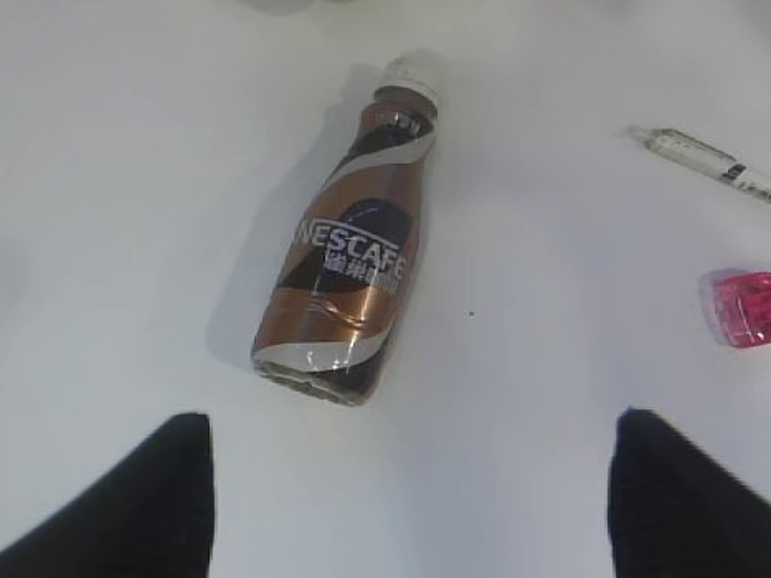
Nudging the pink pencil sharpener @ [758, 306] so it sits nearer the image's vertical centre line means moving it which way, right or left? Answer: Left.
From the camera, which is not to the right of the other, the silver-and-white clicker pen @ [674, 146] or the bottle @ [340, 294]? Answer: The bottle.
Turn the image upside down: which of the pink pencil sharpener @ [758, 306] or the silver-and-white clicker pen @ [674, 146] would now appear lower? Answer: The silver-and-white clicker pen.
To approach the silver-and-white clicker pen @ [674, 146] from the side facing the bottle @ [340, 294], do I come in from the right or left, in the camera view? Answer: Left.
